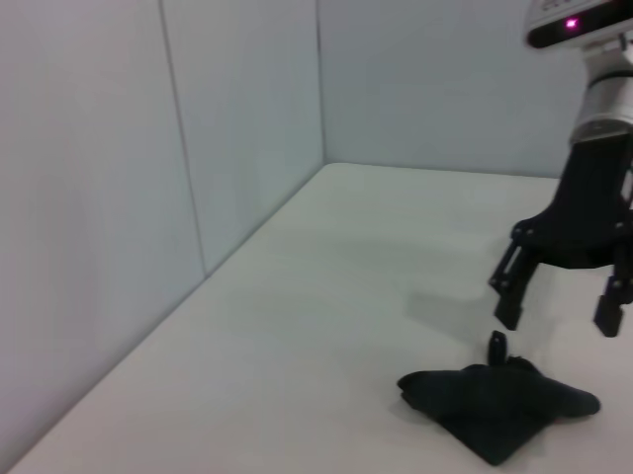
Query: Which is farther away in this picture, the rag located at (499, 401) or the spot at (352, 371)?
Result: The spot at (352, 371)
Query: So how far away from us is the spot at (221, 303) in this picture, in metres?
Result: Approximately 0.67 m
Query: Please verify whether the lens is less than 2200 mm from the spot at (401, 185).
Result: Yes
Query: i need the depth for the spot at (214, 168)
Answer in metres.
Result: Approximately 0.70 m
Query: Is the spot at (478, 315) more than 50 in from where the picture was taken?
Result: No
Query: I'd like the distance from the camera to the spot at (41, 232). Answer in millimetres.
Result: Approximately 481 mm
